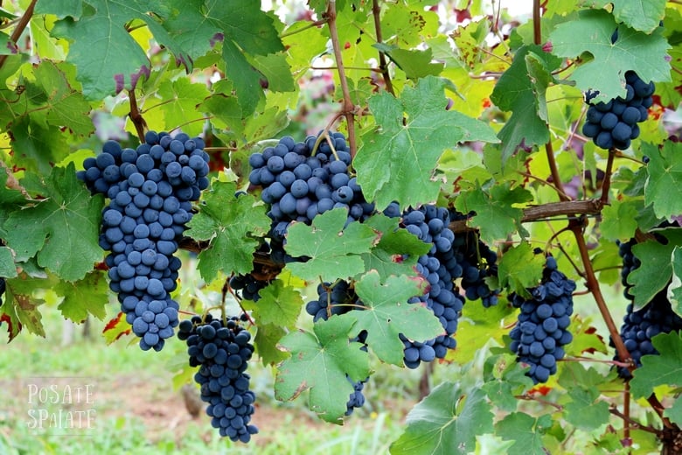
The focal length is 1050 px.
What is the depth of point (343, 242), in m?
0.95
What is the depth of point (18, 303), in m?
1.15
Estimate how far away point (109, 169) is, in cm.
100.7
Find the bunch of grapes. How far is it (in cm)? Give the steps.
Location: (147, 224)
Endpoints: (143, 348), (150, 131)
Span in pixels = √((150 − 143)² + (348 − 131)²) = 217 px
True span ≈ 20.6 cm
Distance = focal length × true span / span in pixels = 1050 × 20.6 / 217 = 99.7 cm
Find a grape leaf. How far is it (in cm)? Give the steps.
Location: (411, 143)
Endpoints: (369, 199), (444, 83)
Span in pixels = √((444 − 369)² + (199 − 83)²) = 138 px
True span ≈ 12.4 cm
Distance = focal length × true span / span in pixels = 1050 × 12.4 / 138 = 94.3 cm
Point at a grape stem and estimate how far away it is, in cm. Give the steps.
Location: (136, 116)
Endpoints: (129, 90), (143, 142)
Span in pixels = √((143 − 129)² + (142 − 90)²) = 54 px
True span ≈ 5.4 cm
Distance = focal length × true span / span in pixels = 1050 × 5.4 / 54 = 105.0 cm
